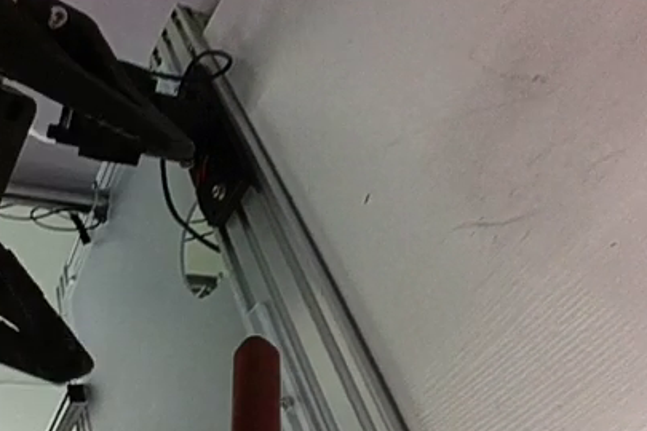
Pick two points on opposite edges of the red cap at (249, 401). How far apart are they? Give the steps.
Physical size ≈ 1.0 cm
Endpoints: (234, 401), (278, 401)
Size in pixels = 278 - 234 = 44 px
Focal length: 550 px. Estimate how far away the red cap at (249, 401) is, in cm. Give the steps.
Distance = focal length * physical size / size in pixels = 550 * 1.0 / 44 = 12.5 cm
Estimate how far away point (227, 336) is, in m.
0.484
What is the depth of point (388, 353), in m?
0.336
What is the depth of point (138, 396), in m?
0.634
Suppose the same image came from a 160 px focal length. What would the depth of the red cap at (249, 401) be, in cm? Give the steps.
Distance = focal length * physical size / size in pixels = 160 * 1.0 / 44 = 3.6 cm
